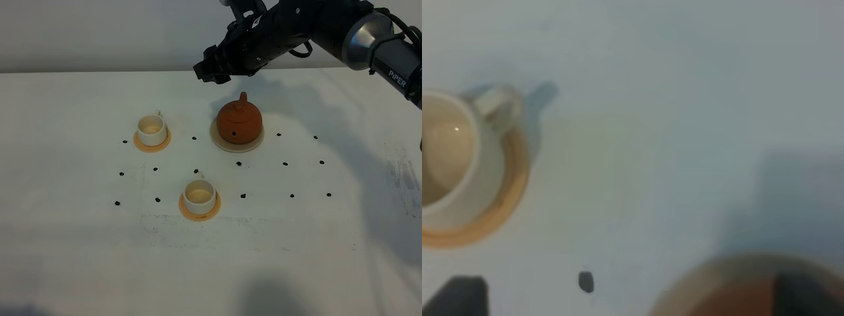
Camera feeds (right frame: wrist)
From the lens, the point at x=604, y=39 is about 33.2 centimeters away.
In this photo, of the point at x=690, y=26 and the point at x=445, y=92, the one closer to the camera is the point at x=445, y=92.
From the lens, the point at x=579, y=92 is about 32.5 centimeters away.
